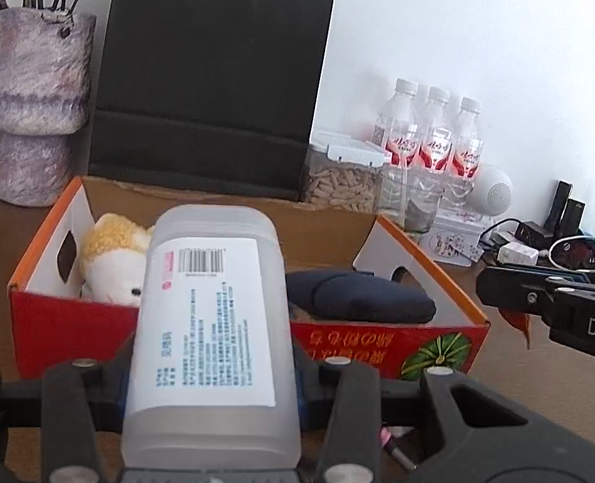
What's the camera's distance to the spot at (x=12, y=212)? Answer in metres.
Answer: About 0.477 metres
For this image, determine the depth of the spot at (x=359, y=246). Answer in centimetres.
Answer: About 53.3 centimetres
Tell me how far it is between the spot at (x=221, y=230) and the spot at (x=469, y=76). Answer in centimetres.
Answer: About 68.7 centimetres
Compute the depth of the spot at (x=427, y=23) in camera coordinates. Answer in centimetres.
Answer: About 64.3 centimetres
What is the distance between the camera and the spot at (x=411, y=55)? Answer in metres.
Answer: About 0.657 metres
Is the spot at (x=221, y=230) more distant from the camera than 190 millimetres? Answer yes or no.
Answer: No
